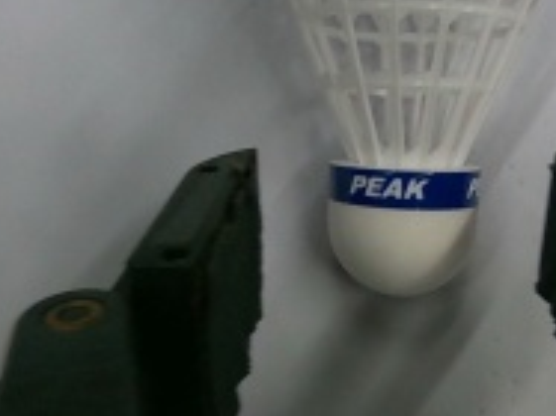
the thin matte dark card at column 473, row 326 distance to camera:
not in view
